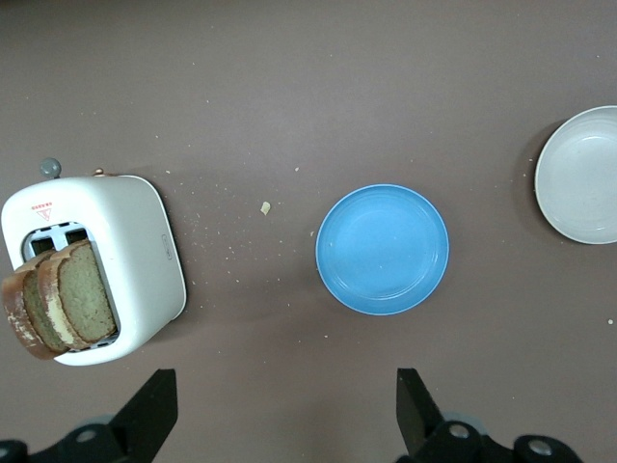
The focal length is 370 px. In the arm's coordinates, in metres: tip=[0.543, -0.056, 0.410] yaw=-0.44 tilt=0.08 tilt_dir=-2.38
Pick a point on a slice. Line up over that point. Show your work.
Slice: at (78, 309)
Spot straight below the gripper: (313, 230)
Offset right in the picture: about -0.241 m
Offset up in the picture: about -0.047 m
Picture right, in the arm's axes = (cos(yaw), sin(yaw)) = (cos(-0.44), sin(-0.44)) = (0.905, -0.426)
Picture up, in the arm's axes = (-sin(yaw), cos(yaw)) = (0.426, 0.905)
Move = offset right * picture right + offset up * picture up = -0.241 * (0.905, -0.426) + (-0.047) * (0.426, 0.905) = (-0.238, 0.060) m
Goal = tip + move = (0.543, -0.056) + (-0.238, 0.060) = (0.305, 0.004) m
Length of the move = sqrt((-0.238)^2 + 0.060^2) = 0.245 m
Already lined up (within 0.02 m)? 0.245 >= 0.02, so no
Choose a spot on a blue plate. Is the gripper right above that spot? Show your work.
Blue plate: at (382, 248)
Spot straight below the gripper: (313, 230)
Offset right in the picture: about 0.105 m
Offset up in the picture: about -0.029 m
Picture right, in the arm's axes = (cos(yaw), sin(yaw)) = (cos(-0.44), sin(-0.44)) = (0.905, -0.426)
Picture up, in the arm's axes = (-sin(yaw), cos(yaw)) = (0.426, 0.905)
Move = offset right * picture right + offset up * picture up = 0.105 * (0.905, -0.426) + (-0.029) * (0.426, 0.905) = (0.083, -0.071) m
Goal = tip + move = (0.543, -0.056) + (0.083, -0.071) = (0.626, -0.127) m
Length of the move = sqrt(0.083^2 + (-0.071)^2) = 0.109 m
Lined up (within 0.02 m)? 0.109 >= 0.02, so no
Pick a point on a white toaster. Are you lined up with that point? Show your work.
White toaster: at (117, 211)
Spot straight below the gripper: (313, 230)
Offset right in the picture: about -0.227 m
Offset up in the picture: about 0.048 m
Picture right, in the arm's axes = (cos(yaw), sin(yaw)) = (cos(-0.44), sin(-0.44)) = (0.905, -0.426)
Picture up, in the arm's axes = (-sin(yaw), cos(yaw)) = (0.426, 0.905)
Move = offset right * picture right + offset up * picture up = -0.227 * (0.905, -0.426) + 0.048 * (0.426, 0.905) = (-0.185, 0.140) m
Goal = tip + move = (0.543, -0.056) + (-0.185, 0.140) = (0.358, 0.084) m
Length of the move = sqrt((-0.185)^2 + 0.140^2) = 0.232 m
Lined up (within 0.02 m)? 0.232 >= 0.02, so no
